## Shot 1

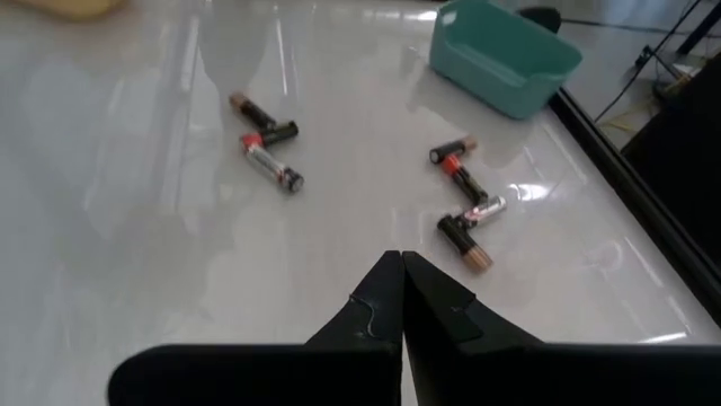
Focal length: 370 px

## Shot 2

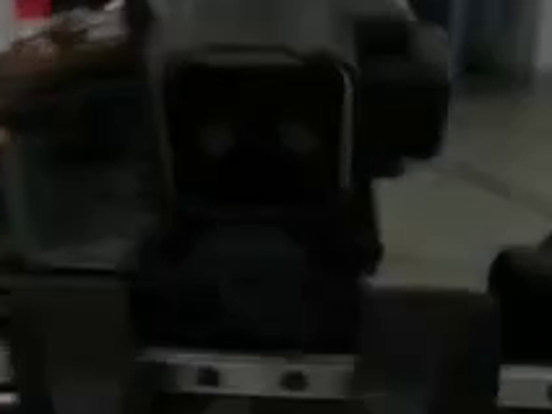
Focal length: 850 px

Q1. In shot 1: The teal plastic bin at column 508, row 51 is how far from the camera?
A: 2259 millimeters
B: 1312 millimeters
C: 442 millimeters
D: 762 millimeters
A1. C

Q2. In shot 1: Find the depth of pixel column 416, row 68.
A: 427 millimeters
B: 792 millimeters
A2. A

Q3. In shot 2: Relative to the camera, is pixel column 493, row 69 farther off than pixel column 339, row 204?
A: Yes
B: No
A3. A

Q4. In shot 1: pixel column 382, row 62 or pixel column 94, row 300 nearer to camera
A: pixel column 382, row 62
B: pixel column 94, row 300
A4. B

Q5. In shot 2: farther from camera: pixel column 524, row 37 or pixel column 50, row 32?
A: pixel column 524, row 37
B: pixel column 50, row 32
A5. A

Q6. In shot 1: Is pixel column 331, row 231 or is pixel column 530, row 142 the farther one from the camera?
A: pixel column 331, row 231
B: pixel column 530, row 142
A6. B

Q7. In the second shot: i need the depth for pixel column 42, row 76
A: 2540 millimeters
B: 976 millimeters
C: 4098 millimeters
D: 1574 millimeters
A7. A

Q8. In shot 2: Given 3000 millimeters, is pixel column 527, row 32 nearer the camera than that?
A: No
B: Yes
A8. A

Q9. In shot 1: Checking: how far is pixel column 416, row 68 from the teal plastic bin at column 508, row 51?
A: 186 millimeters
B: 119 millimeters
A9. B

